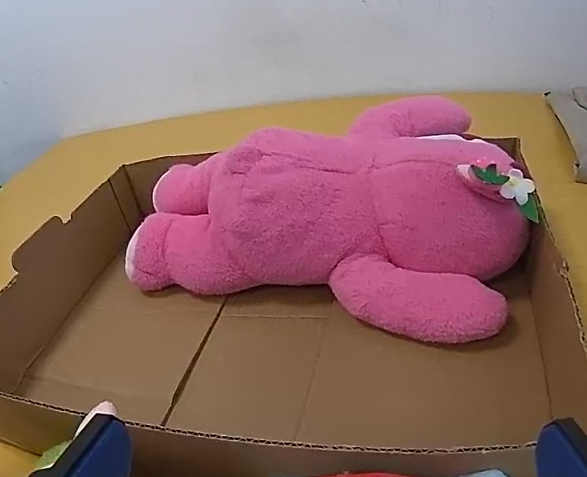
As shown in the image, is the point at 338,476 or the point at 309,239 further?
the point at 309,239

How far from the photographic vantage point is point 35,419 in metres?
0.260

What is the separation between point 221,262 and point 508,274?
0.247 m

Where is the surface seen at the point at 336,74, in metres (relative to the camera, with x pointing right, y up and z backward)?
(0.081, 0.321, -0.911)

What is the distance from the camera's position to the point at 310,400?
321mm

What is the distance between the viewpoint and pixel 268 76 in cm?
93.9

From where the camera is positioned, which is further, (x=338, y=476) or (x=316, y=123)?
(x=316, y=123)

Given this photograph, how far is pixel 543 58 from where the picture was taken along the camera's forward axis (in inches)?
31.64

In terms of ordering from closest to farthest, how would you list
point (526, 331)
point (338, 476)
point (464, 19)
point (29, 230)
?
point (338, 476) < point (526, 331) < point (29, 230) < point (464, 19)

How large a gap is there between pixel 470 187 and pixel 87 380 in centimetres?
33.9

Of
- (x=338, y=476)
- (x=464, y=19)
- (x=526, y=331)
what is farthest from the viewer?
(x=464, y=19)

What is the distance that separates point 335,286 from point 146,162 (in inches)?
11.59

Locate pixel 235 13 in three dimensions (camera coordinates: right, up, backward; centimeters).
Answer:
(-11.7, 43.9, -87.6)

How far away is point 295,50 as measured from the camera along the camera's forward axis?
89.9cm

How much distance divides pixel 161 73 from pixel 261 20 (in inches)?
9.69

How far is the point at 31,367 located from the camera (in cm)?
39.6

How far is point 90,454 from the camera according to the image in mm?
87

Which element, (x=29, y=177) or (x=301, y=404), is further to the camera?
(x=29, y=177)

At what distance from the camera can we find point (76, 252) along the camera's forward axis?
18.73 inches

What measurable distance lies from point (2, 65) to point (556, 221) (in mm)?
1225

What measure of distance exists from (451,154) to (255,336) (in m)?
0.210

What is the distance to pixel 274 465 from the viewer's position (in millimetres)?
221

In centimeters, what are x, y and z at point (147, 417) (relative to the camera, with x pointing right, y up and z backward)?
(-10.9, -13.0, -33.1)
